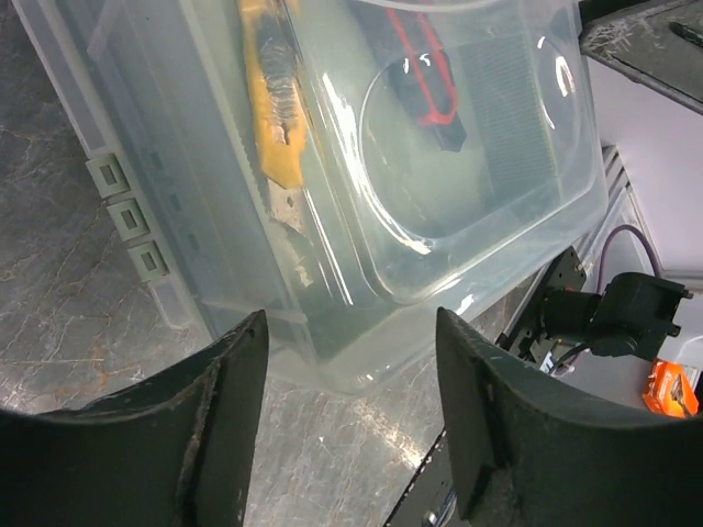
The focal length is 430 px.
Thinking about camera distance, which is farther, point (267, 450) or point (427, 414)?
point (427, 414)

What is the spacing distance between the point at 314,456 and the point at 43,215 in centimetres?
27.3

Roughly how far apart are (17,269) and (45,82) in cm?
11.3

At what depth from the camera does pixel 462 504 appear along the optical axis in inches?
4.21

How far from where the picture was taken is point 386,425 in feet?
1.369

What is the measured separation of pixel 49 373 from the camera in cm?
26.1

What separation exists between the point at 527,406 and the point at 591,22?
0.236 meters

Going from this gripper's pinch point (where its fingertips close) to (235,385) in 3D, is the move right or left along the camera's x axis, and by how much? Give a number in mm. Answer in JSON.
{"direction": "left", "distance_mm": 27}

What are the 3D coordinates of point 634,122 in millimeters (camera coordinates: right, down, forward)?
(403, -208, 622)

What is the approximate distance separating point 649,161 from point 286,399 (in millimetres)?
652

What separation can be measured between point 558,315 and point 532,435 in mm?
510

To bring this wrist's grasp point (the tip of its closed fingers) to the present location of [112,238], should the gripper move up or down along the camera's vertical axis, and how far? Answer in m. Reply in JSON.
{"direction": "up", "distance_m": 0.037}

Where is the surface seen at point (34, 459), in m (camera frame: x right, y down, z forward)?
(-0.033, 0.020, 0.043)

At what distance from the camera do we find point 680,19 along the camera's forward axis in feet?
0.616

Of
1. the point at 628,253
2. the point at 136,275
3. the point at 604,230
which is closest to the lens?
the point at 136,275

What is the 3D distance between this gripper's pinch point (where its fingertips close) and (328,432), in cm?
26.5

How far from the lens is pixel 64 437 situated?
1.75 inches

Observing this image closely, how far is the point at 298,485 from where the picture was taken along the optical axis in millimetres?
363

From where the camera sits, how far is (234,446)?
10.1 centimetres

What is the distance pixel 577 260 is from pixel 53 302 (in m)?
0.599

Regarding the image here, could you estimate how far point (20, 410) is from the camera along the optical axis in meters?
0.253

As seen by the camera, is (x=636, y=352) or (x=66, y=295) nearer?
(x=66, y=295)

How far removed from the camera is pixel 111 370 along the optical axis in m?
0.280

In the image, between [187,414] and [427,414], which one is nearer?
[187,414]

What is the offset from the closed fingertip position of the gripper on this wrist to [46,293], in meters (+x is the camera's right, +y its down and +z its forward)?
(-0.187, -0.002, 0.110)

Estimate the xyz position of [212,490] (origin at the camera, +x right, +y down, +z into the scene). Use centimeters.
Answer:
(-2.9, 4.6, 8.6)

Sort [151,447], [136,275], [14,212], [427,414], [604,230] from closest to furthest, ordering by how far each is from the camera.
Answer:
[151,447]
[14,212]
[136,275]
[427,414]
[604,230]
